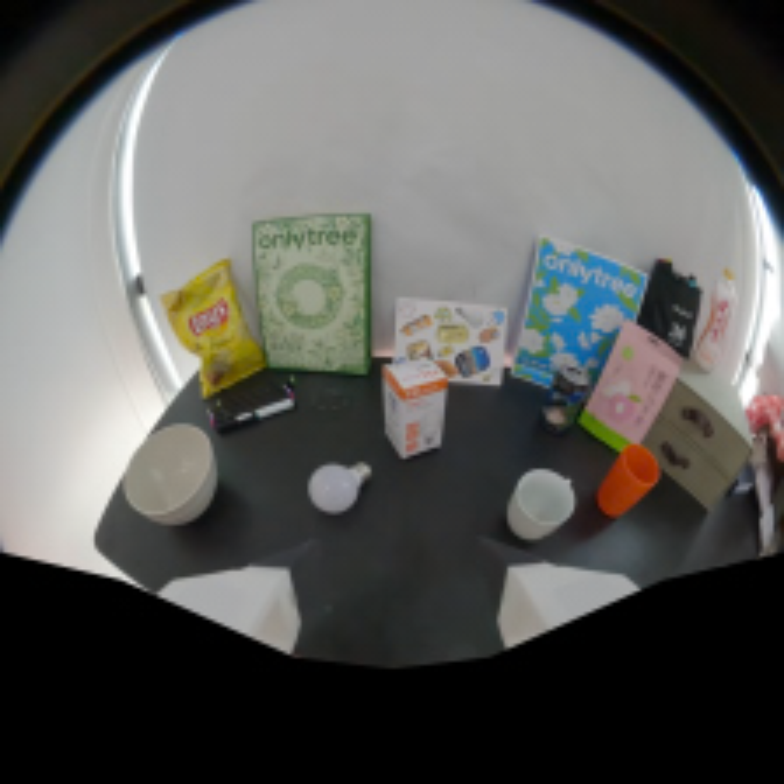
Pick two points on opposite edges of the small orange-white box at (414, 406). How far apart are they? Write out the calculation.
Actual size ~ 12.4 cm
Opposite edges: (414, 362), (414, 453)
Apparent size = 453 - 362 = 91 px
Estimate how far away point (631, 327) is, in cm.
37.2
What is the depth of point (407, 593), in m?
0.274
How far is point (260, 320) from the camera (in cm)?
52.6
